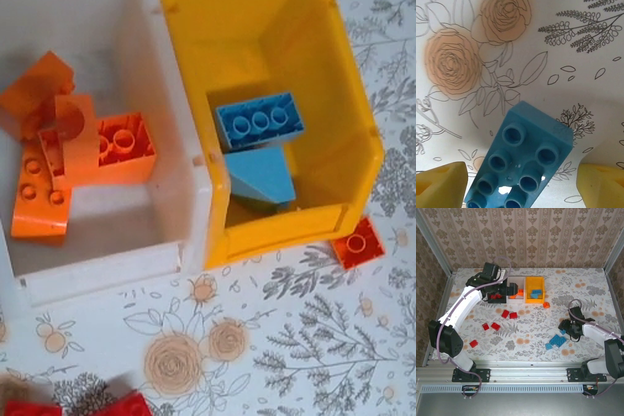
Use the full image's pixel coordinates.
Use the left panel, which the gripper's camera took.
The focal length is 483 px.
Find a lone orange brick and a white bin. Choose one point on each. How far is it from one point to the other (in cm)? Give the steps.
Lone orange brick: at (357, 241), depth ≈ 35.6 cm
White bin: at (90, 267), depth ≈ 26.6 cm
Gap in the image plane ≈ 18.2 cm
Depth gap = 35.6 - 26.6 = 9.0 cm
Straight-line distance = sqrt(gap in the image plane^2 + depth gap^2) = sqrt(18.2^2 + 9.0^2) = 20.3 cm
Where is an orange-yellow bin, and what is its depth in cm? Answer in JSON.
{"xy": [274, 230], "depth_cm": 30.8}
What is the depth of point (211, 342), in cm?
32.9
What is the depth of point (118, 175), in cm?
30.0
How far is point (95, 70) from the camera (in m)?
0.33
